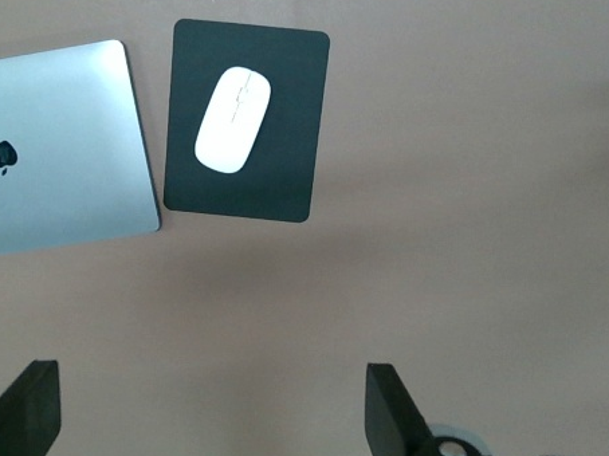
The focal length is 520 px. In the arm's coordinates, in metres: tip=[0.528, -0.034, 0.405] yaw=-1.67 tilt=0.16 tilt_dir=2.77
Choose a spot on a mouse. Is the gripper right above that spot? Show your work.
Mouse: at (238, 105)
Spot straight below the gripper: (253, 146)
Offset right in the image ≈ -0.016 m
Offset up in the image ≈ 0.045 m
Image right, in the arm's axes = (cos(yaw), sin(yaw)) = (cos(-1.67), sin(-1.67)) = (-0.099, -0.995)
Image up, in the arm's axes = (-sin(yaw), cos(yaw)) = (0.995, -0.099)
Move = offset right · image right + offset up · image up = -0.016 · (-0.099, -0.995) + 0.045 · (0.995, -0.099) = (0.046, 0.011) m
Goal = tip + move = (0.528, -0.034) + (0.046, 0.011) = (0.574, -0.023) m
Length of the move = √(0.046² + 0.011²) = 0.047 m
Lined up (within 0.02 m)? 0.047 ≥ 0.02, so no
